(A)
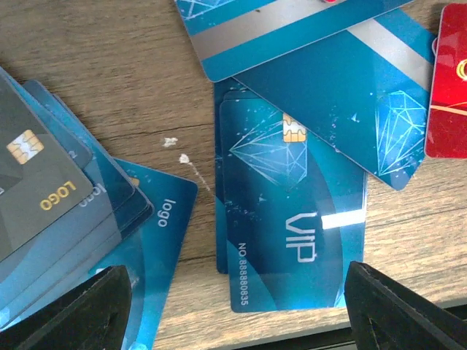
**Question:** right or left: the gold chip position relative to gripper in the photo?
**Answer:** left

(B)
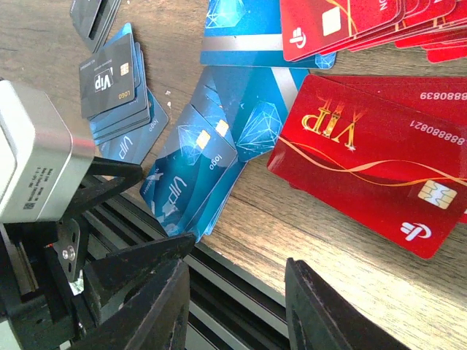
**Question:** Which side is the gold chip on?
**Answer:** right

